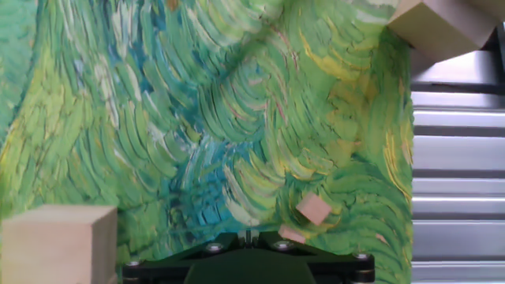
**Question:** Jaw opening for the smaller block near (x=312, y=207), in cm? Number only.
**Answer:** 2.4

